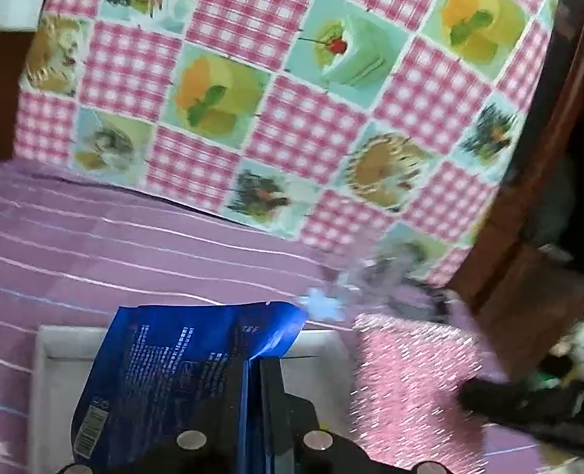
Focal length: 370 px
Prompt: Depth of the spot at (10, 86) from the viewer? No need to be exact.
Response: approx. 409 millimeters

Prompt: Say which is nearer to the lens: the spot at (409, 72) or the spot at (288, 191).
Response: the spot at (409, 72)

Prompt: what is distance between the spot at (10, 86) and the spot at (17, 418)
No need to be exact.
Response: approx. 492 millimeters

Prompt: nearer the camera? the spot at (468, 137) or the spot at (17, 418)
Response: the spot at (17, 418)

Prompt: Work out which of the spot at (145, 328) and the spot at (501, 357) is closer to the camera.
Response: the spot at (145, 328)

